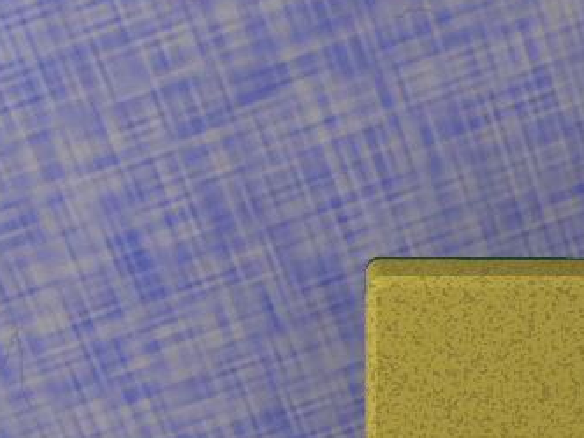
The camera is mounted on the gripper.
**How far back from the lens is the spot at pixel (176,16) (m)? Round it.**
Roughly 0.20 m.

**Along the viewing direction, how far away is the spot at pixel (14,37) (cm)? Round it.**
21 cm from the camera.

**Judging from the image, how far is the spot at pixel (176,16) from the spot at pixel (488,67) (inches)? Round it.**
Around 3 in, point to point.

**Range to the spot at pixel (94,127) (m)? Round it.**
0.20 m, roughly.

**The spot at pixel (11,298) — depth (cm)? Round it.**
It's roughly 21 cm from the lens.

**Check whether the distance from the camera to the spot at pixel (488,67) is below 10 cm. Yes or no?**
No.

